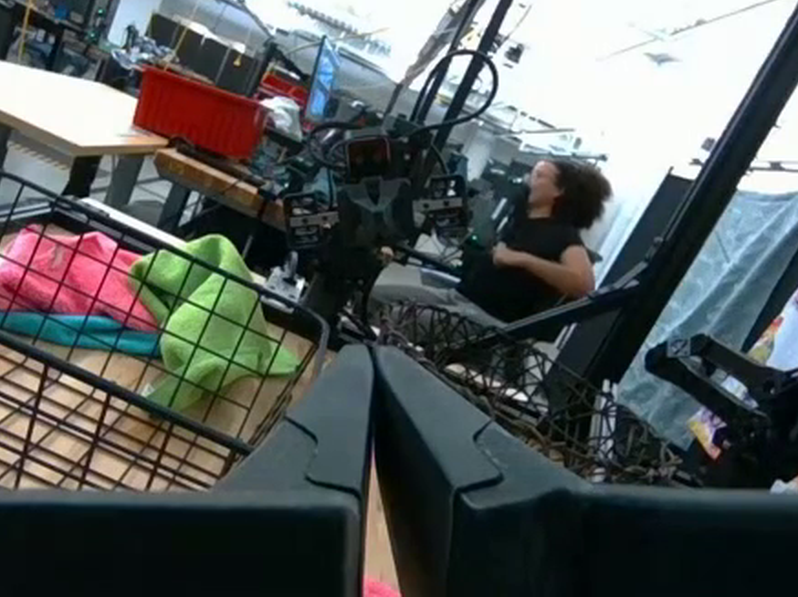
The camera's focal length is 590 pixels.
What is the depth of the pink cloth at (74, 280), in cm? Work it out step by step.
Actual size ≈ 6.9 cm
Edges: (70, 312), (81, 236)
Apparent size = √((81 - 70)² + (312 - 236)²) = 77 px
Distance from the camera = focal length × actual size / apparent size = 590 × 6.9 / 77 = 52.9 cm
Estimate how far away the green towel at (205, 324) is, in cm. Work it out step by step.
Actual size ≈ 12.3 cm
Edges: (182, 252), (225, 386)
Apparent size = √((225 - 182)² + (386 - 252)²) = 141 px
Distance from the camera = focal length × actual size / apparent size = 590 × 12.3 / 141 = 51.5 cm
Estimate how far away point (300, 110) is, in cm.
340.3
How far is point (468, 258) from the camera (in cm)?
221.2
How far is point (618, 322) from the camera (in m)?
0.752
